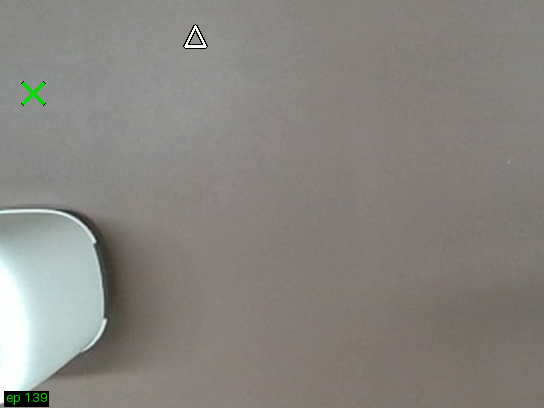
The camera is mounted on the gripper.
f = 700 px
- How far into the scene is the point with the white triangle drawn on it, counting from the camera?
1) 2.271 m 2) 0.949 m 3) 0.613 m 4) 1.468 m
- 3) 0.613 m
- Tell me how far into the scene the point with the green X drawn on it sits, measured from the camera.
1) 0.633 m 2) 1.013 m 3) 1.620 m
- 1) 0.633 m
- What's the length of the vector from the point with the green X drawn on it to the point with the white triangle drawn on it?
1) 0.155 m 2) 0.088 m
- 1) 0.155 m
